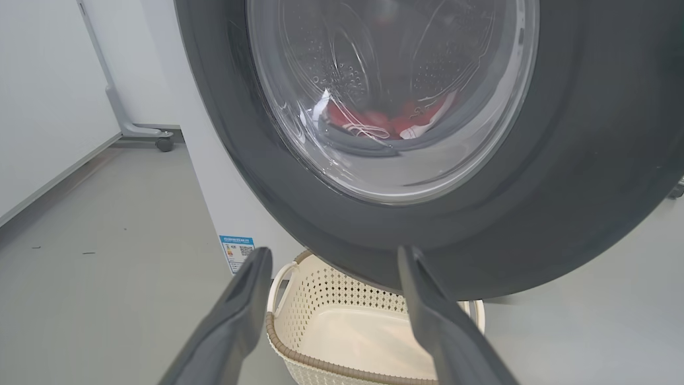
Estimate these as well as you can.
> What depth would a depth sensor at the camera report for pixel <322, 313>?
58.5 cm
> How far is pixel <23, 258> from me, looking through this camera?
73.9 cm
> Work out how far pixel <538, 117> is from the camera's viewpoint.
35.8 cm
> For this image, determine the depth of pixel <8, 291>.
65.2 cm
> I'd like the distance from the camera to pixel <7, 154>.
76.9 cm
> Could you estimate how far pixel <138, 352> is from the camera?
53.4 cm
> What's the camera's distance to pixel <253, 20>?
39.9 cm
> Give me the direct distance from pixel <253, 20> to pixel <23, 258>.
85.3 cm
